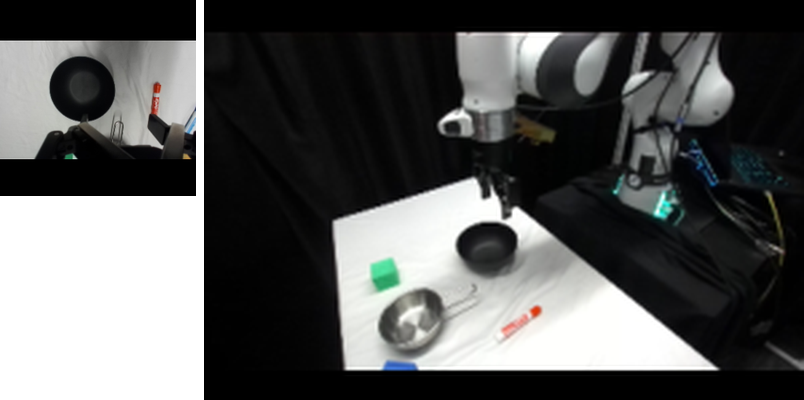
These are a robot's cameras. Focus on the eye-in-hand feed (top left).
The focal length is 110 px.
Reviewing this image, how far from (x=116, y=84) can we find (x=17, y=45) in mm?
317

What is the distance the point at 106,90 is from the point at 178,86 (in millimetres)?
221

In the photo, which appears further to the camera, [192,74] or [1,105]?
[1,105]

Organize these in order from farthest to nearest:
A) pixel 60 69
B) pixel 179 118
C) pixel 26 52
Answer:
pixel 179 118, pixel 26 52, pixel 60 69

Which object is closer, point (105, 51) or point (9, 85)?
point (105, 51)

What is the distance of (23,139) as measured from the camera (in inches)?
16.41

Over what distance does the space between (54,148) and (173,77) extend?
38.6 centimetres

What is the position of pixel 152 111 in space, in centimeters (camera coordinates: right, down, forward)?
(17.3, 4.4, 36.6)

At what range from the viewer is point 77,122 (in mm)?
394

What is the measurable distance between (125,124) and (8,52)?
43.6cm

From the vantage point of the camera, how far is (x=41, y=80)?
36.0 centimetres

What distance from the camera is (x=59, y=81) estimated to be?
331 millimetres

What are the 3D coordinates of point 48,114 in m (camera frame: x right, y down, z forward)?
(-0.171, 0.057, 0.388)

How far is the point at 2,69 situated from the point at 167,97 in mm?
527

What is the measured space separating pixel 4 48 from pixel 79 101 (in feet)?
0.90

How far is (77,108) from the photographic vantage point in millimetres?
361

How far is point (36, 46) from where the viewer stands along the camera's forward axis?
0.34 m

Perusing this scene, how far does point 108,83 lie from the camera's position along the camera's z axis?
0.33m

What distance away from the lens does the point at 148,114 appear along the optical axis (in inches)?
14.89

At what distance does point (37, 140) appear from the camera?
41.7cm

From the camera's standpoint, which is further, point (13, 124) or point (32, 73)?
point (13, 124)

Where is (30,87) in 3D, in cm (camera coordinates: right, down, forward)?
(-21.9, -3.5, 36.6)

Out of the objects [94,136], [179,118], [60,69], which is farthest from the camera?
[179,118]
